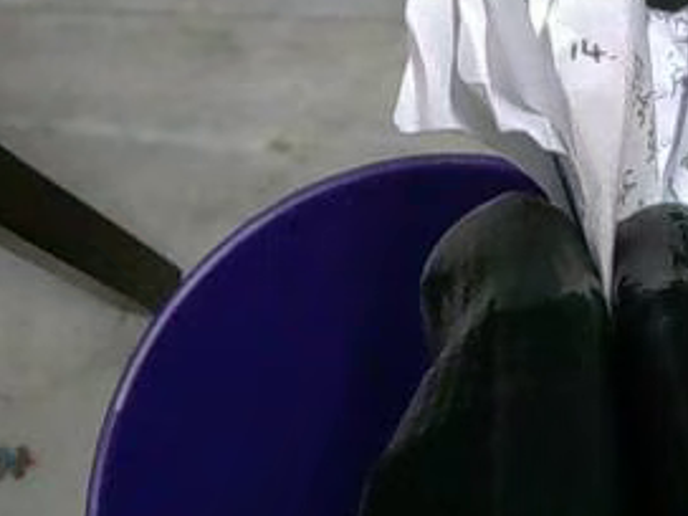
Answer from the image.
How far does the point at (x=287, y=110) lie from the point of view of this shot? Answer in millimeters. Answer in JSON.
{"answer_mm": 780}
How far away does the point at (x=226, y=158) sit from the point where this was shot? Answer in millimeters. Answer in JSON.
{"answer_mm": 783}
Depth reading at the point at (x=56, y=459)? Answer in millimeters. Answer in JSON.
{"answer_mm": 756}
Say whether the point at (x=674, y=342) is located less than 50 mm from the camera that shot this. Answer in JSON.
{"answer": false}
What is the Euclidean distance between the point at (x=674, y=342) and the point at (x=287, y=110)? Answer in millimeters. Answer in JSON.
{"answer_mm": 725}
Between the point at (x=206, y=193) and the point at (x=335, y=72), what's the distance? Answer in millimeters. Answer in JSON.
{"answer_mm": 130}
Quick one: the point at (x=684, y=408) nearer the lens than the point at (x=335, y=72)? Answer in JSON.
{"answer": true}
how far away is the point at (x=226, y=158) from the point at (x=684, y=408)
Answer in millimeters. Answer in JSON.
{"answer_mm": 733}
